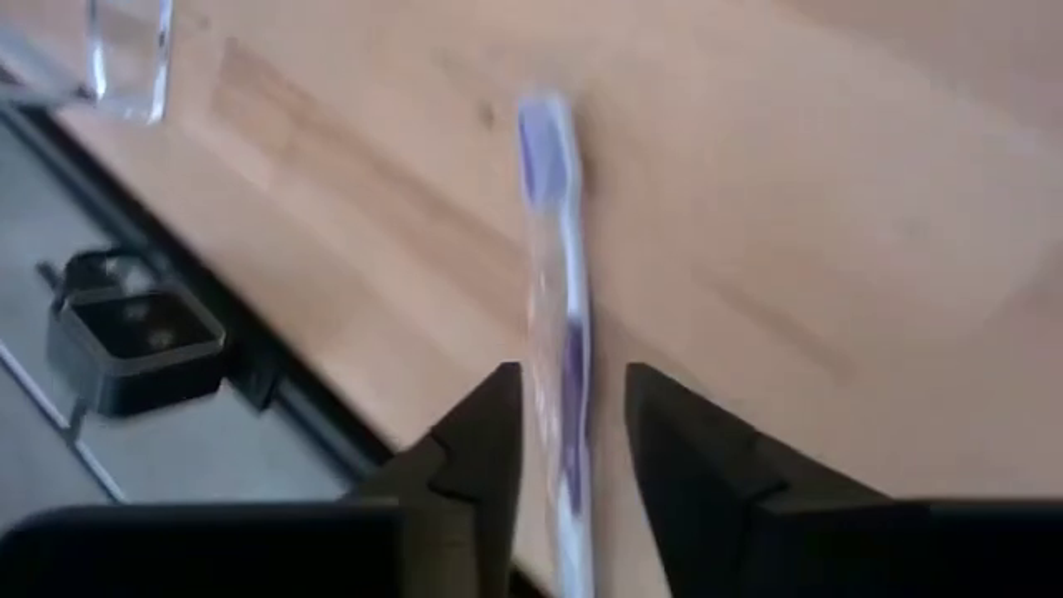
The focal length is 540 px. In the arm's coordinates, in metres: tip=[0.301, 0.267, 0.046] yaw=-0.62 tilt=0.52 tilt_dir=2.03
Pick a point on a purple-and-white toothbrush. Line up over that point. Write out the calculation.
Purple-and-white toothbrush: pixel (548, 200)
Going straight down, the gripper lands at: (651, 336)
Gap right in the image ≈ -0.032 m
Gap up in the image ≈ 0.040 m
Image right, in the arm's axes = (cos(yaw), sin(yaw)) = (cos(-0.62), sin(-0.62)) = (0.814, -0.581)
Image up, in the arm's axes = (-sin(yaw), cos(yaw)) = (0.581, 0.814)
Move = gap right × image right + gap up × image up = -0.032 × (0.814, -0.581) + 0.040 × (0.581, 0.814) = (-0.003, 0.051) m
New position = tip + move = (0.301, 0.267) + (-0.003, 0.051) = (0.298, 0.318) m
Distance to move = √((-0.003)² + 0.051²) = 0.051 m
Lined up before moving (within 0.02 m)? 0.051 ≥ 0.02, so no
